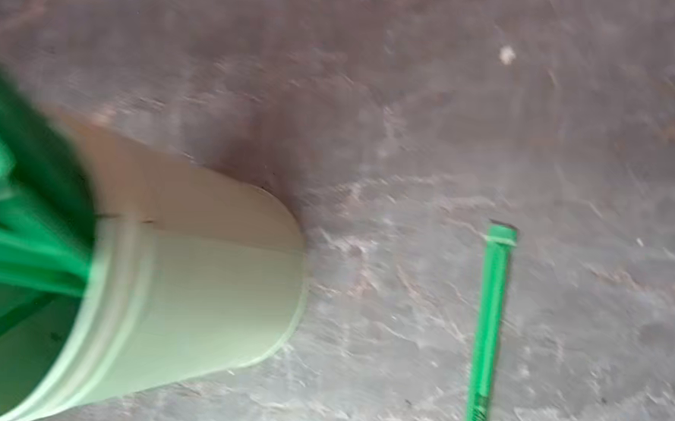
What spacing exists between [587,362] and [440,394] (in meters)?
0.07

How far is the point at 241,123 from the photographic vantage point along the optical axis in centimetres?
32.8

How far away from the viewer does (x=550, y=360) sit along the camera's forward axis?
0.812 feet

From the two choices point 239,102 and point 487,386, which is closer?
point 487,386

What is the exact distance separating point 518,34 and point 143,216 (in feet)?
0.69

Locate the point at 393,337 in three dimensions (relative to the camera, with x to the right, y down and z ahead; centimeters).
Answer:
(3.1, 6.6, 27.7)

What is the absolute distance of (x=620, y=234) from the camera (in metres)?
0.24

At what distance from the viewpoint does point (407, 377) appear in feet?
0.89

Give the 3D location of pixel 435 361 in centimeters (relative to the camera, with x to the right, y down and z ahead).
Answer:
(5.2, 7.5, 26.7)

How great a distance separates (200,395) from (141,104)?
0.19 metres

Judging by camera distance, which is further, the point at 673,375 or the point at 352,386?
the point at 352,386

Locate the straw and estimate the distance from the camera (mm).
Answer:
(485, 366), 255 mm

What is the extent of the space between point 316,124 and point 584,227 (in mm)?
157

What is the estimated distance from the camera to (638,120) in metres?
0.25

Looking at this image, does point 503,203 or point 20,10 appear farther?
point 20,10

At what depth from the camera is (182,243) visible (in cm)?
19.3

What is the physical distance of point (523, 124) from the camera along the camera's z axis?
0.27 metres

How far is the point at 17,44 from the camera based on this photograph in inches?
15.99
